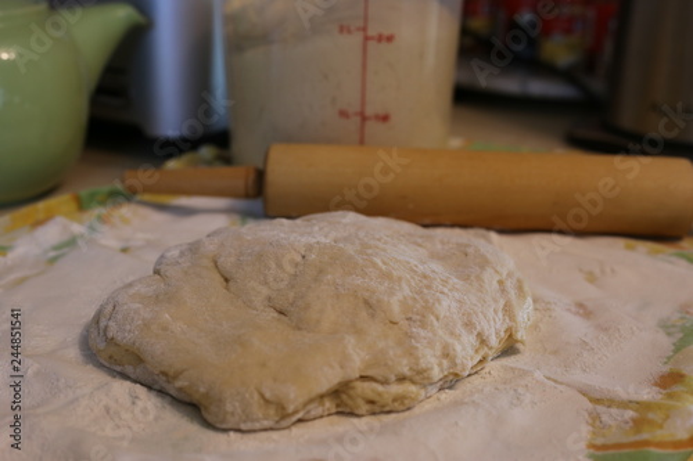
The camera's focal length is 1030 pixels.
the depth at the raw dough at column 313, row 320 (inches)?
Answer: I'd say 19.4 in.
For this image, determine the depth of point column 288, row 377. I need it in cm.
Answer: It's about 46.5 cm away.
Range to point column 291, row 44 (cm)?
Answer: That's 67.0 cm.
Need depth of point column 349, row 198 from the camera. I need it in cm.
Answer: Somewhere near 65.7 cm.
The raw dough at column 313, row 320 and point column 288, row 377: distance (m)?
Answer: Close to 0.038 m.
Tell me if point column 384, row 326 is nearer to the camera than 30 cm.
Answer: no
